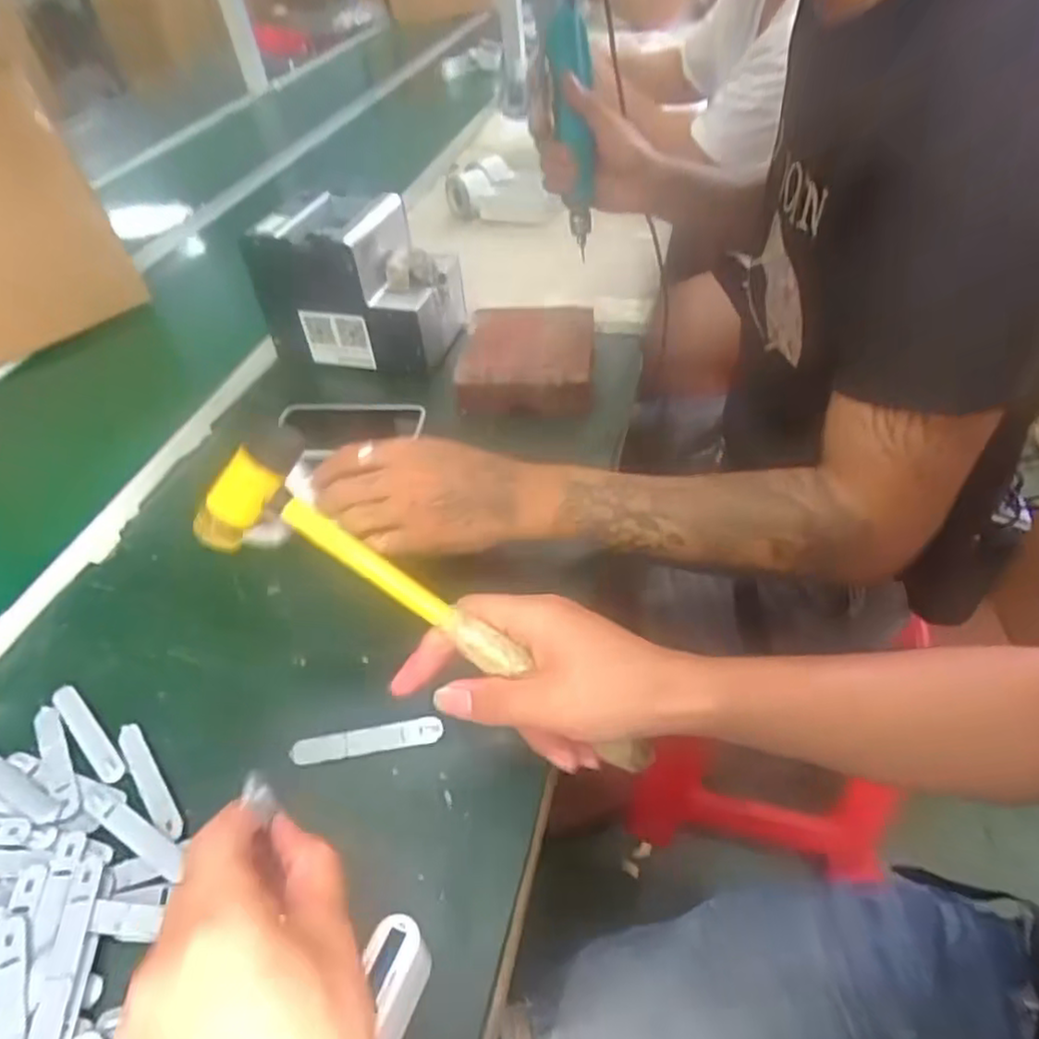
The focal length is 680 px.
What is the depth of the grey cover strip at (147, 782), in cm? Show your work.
Opposite edges: (122, 726), (176, 841)
Real size ~ 7.9 cm
Apparent size = sqrt((176 - 122)**2 + (841 - 726)**2) = 127 px
Distance = focal length * real size / apparent size = 680 * 7.9 / 127 = 42.3 cm
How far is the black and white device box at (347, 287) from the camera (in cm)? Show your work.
Opposite edges: (250, 282), (463, 282)
Real size ~ 23.5 cm
Apparent size = 463 - 250 = 213 px
Distance = focal length * real size / apparent size = 680 * 23.5 / 213 = 75.0 cm
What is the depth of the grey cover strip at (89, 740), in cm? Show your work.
Opposite edges: (59, 688), (118, 781)
Real size ~ 7.3 cm
Apparent size = sqrt((118 - 59)**2 + (781 - 688)**2) = 110 px
Distance = focal length * real size / apparent size = 680 * 7.3 / 110 = 45.1 cm
